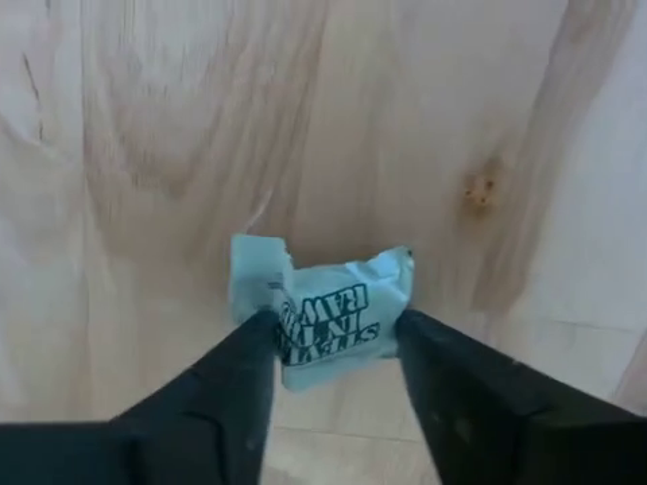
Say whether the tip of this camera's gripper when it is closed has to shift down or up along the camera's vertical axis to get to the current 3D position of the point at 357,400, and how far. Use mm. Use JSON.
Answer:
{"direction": "down", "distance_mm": 21}

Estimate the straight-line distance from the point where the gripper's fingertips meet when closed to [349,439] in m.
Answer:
0.035

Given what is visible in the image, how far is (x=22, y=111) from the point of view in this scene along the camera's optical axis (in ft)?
0.269

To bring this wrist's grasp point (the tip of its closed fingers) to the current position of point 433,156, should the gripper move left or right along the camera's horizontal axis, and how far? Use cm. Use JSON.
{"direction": "right", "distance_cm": 2.0}

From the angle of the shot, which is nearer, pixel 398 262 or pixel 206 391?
pixel 206 391

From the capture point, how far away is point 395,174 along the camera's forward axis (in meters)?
0.094

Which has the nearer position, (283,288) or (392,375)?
(283,288)

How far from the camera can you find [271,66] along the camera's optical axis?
84mm

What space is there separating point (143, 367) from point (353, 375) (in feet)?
0.172

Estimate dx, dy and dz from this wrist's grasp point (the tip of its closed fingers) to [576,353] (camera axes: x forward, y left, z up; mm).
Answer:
(5, -62, -8)

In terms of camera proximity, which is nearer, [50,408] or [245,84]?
[245,84]

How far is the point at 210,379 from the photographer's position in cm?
6.8

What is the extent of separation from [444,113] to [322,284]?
4.3 cm

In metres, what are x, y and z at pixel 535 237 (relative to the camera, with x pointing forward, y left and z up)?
(0.102, -0.048, 0.001)

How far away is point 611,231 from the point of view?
10.3 cm

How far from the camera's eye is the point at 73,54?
0.261 feet

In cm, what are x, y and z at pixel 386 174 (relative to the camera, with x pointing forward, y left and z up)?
(9.4, -1.3, 1.4)

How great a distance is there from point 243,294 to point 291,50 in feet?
0.167

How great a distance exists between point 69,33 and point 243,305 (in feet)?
0.208

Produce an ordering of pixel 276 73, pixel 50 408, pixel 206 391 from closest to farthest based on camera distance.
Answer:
pixel 206 391 → pixel 276 73 → pixel 50 408

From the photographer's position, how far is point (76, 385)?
0.104 m

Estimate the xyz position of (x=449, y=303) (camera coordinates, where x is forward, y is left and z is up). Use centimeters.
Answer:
(10.6, -3.0, -1.5)

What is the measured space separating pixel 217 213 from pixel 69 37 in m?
0.043

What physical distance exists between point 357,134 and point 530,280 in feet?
0.179

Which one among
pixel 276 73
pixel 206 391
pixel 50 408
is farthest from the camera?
pixel 50 408

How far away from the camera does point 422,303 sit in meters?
0.105

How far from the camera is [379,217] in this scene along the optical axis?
97 millimetres
